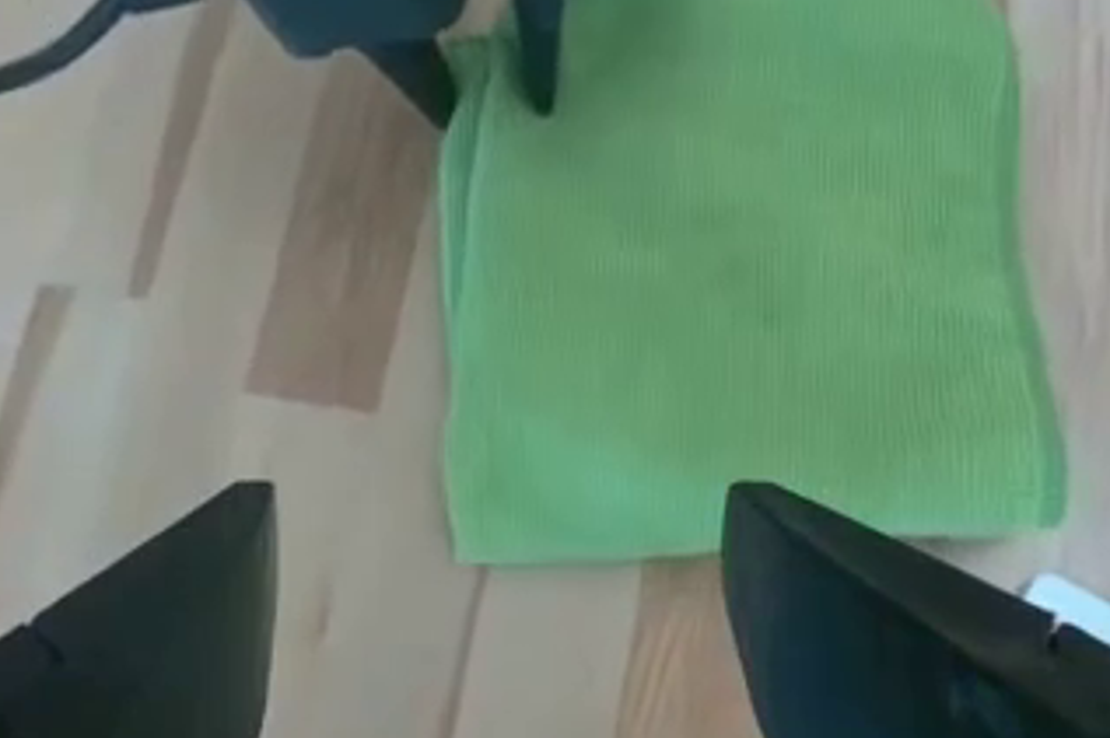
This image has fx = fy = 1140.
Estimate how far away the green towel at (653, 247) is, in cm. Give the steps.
Actual size ≈ 16.5 cm
Edges: (445, 262), (1018, 223)
Size in pixels = √((1018 - 445)² + (262 - 223)²) = 574 px
Distance = focal length × actual size / size in pixels = 1140 × 16.5 / 574 = 32.8 cm
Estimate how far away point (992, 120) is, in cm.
32.3
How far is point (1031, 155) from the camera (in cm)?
32.7
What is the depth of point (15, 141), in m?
0.426
